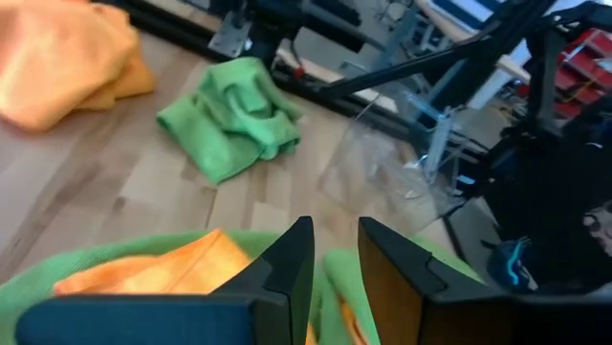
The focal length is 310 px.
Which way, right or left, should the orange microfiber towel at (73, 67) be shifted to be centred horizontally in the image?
Right.
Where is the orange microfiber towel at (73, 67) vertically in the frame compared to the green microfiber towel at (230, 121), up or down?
Up.
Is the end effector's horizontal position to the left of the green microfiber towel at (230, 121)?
No.
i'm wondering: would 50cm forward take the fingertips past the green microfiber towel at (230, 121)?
Yes.
